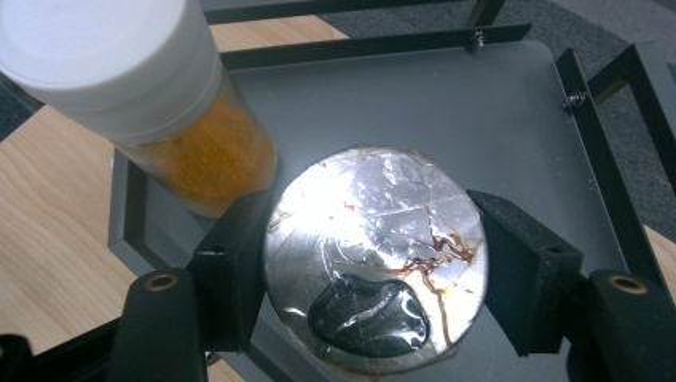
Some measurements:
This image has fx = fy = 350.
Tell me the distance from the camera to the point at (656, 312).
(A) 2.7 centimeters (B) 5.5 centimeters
(B) 5.5 centimeters
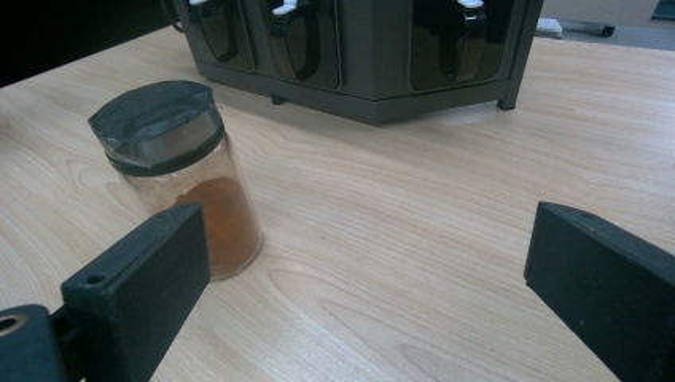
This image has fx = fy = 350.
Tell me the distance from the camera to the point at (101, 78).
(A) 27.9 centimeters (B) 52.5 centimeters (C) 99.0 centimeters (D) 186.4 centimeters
(B) 52.5 centimeters
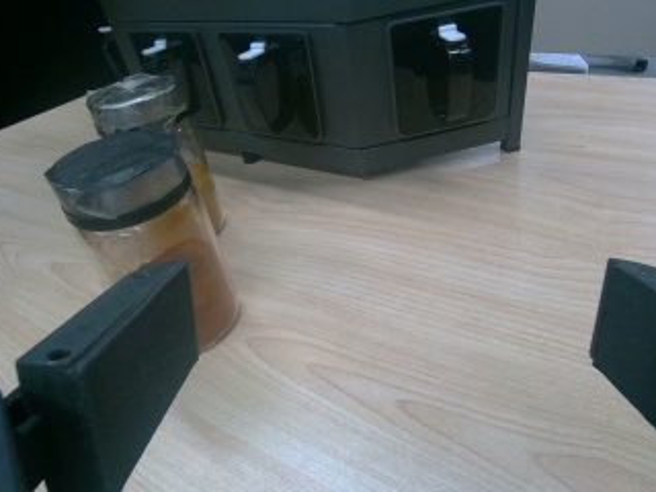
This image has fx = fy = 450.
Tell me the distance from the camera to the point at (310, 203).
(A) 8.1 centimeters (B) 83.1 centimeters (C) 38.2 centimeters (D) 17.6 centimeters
(C) 38.2 centimeters
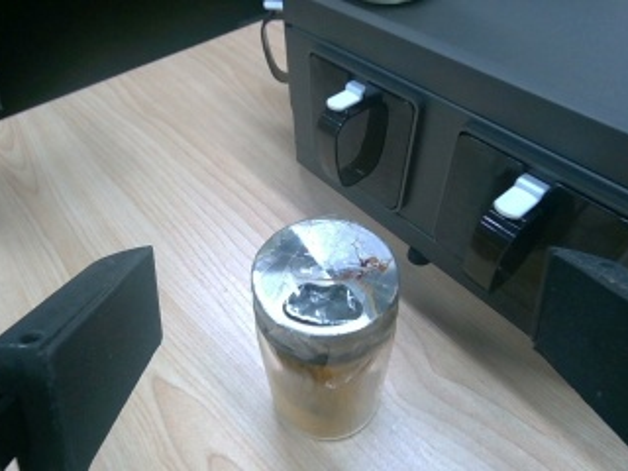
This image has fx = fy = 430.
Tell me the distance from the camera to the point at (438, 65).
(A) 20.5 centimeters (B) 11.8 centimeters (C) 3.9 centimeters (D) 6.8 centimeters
(A) 20.5 centimeters
